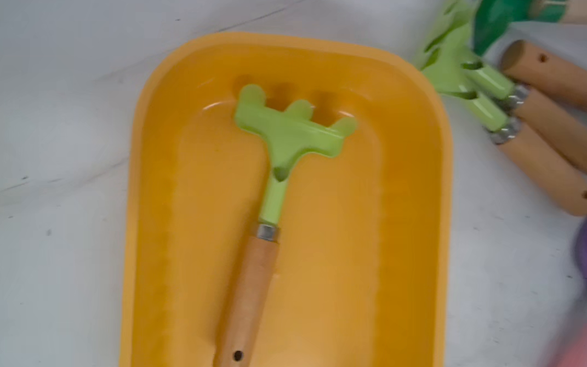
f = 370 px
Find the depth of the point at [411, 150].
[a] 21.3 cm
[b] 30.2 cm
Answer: [a]
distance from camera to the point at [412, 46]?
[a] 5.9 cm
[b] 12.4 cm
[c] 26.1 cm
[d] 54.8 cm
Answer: [c]
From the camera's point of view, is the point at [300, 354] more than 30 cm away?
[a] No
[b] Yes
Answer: [a]
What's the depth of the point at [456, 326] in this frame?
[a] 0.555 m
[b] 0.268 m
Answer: [b]
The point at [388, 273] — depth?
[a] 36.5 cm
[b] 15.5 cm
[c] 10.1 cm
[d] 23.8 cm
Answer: [d]
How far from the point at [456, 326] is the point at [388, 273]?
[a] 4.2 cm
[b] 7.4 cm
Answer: [b]
